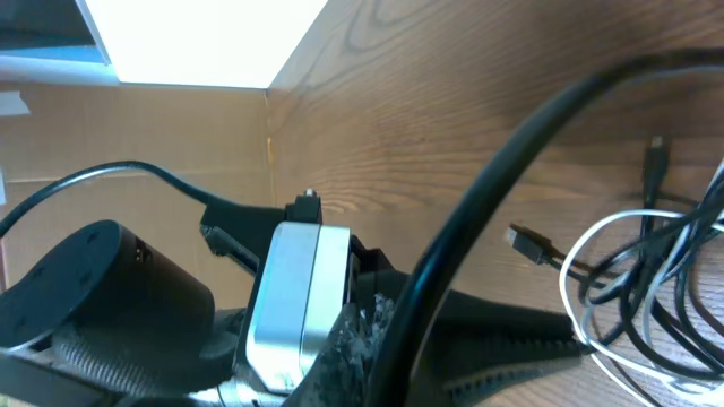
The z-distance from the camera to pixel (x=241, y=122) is 988 millimeters.
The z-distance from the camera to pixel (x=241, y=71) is 880 millimeters.
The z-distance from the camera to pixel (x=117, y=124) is 857 millimeters.
